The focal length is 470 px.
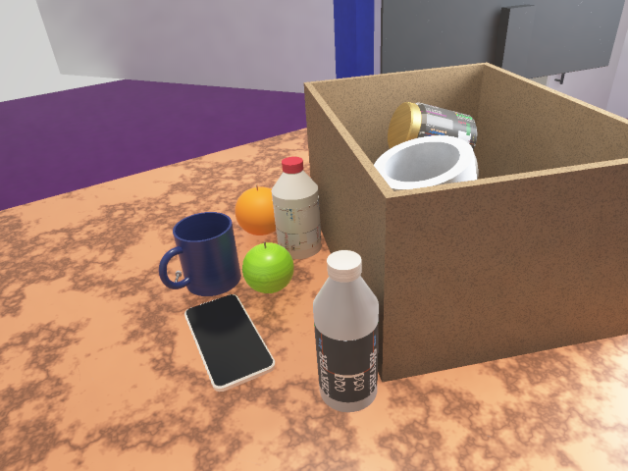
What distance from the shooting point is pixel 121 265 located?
72.1cm

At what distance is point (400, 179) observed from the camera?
1.724 ft

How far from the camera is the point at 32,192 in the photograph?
2.439 m

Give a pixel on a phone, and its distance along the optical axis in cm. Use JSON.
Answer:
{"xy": [229, 342], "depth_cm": 55.4}

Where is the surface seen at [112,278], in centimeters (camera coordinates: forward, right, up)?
(69.4, -29.7, -6.3)

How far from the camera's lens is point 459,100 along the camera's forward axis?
2.539 feet

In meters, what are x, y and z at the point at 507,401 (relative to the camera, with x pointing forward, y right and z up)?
(0.471, 0.194, -0.166)

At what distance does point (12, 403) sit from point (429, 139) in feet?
1.740

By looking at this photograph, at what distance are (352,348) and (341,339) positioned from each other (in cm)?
1.6

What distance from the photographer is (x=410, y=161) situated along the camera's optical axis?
1.706 ft

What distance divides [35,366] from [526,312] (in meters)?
0.553

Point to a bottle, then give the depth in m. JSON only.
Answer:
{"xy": [346, 336], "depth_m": 0.417}

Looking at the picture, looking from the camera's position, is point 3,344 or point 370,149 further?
point 370,149

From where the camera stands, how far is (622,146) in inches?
19.84

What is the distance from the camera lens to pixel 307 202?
66.2 cm

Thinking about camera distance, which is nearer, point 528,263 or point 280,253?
point 528,263

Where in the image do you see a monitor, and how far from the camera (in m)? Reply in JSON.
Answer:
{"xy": [498, 34], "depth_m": 0.880}

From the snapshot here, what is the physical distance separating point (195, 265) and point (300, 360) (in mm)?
192

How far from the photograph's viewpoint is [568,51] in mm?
952

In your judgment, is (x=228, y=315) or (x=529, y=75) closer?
(x=228, y=315)

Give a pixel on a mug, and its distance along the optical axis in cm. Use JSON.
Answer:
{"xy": [204, 257], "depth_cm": 61.0}
